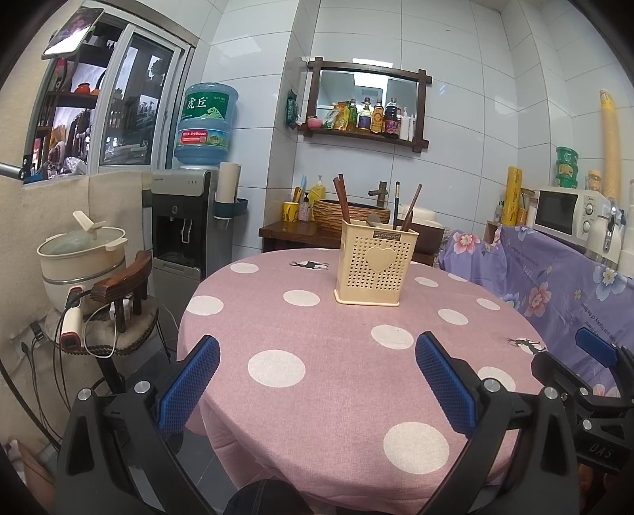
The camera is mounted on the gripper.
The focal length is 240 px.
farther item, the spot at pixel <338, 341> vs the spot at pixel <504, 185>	spot at pixel <504, 185>
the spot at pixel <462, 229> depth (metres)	1.355
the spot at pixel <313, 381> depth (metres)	0.266
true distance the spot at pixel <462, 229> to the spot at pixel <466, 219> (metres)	0.072
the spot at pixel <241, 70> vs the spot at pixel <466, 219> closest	spot at pixel <241, 70>
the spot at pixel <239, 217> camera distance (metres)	1.159
